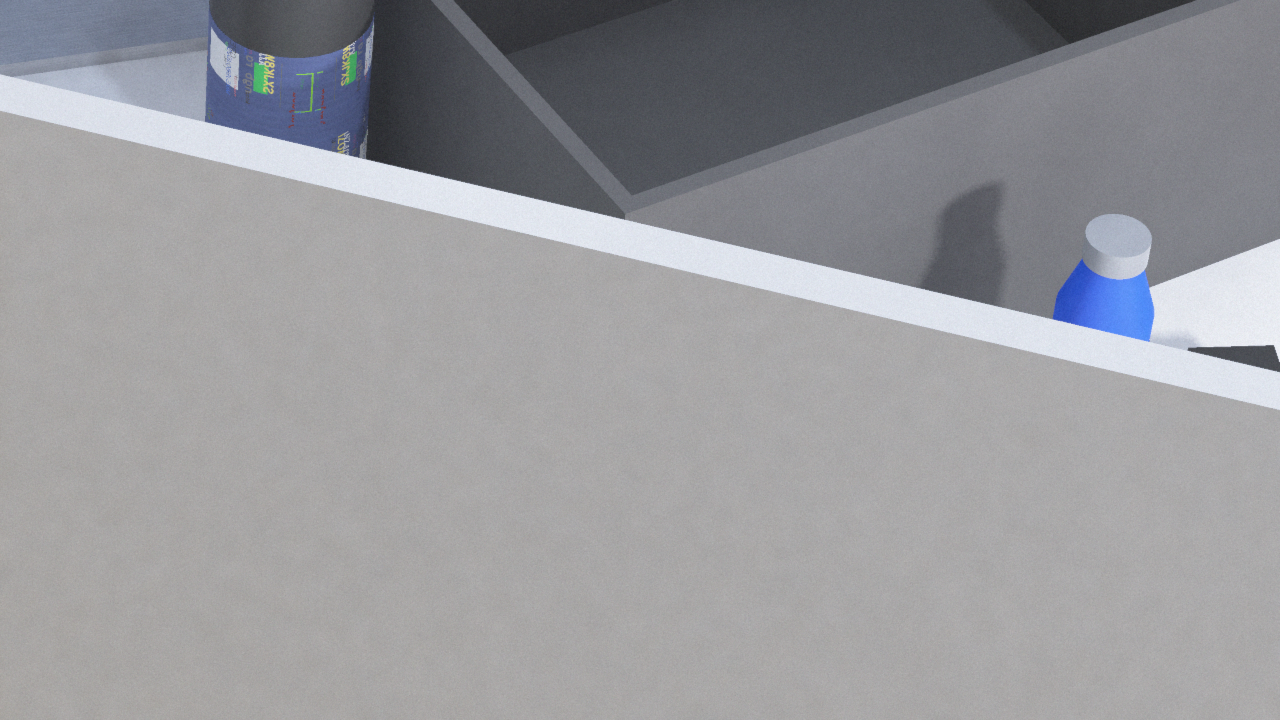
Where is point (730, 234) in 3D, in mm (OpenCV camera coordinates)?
(40, -56, 2333)

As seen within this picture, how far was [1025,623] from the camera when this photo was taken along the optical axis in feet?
6.479

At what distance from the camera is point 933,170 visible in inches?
93.90

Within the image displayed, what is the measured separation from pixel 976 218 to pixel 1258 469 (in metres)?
0.544

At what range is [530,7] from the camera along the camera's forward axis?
2613 mm

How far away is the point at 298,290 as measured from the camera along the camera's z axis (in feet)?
6.433

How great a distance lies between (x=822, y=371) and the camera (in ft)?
6.298

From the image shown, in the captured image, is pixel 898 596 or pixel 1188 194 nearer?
pixel 898 596

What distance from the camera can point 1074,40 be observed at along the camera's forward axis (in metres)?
2.664

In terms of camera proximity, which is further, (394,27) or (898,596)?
(394,27)

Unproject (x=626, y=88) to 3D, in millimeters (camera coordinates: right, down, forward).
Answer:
(-7, -136, 2613)

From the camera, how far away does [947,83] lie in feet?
8.652

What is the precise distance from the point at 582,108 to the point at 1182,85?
0.320 meters

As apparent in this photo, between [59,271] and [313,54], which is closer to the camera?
[59,271]

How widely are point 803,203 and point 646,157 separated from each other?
0.239 m

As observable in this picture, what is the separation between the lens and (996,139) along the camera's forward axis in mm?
2397

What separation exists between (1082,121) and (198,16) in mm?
473

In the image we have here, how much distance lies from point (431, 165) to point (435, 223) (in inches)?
20.43

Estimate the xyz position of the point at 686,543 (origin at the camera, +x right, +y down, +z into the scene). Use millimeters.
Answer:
(18, 70, 1993)

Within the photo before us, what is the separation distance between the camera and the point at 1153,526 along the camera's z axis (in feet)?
6.321

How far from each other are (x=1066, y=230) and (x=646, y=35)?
0.933 ft
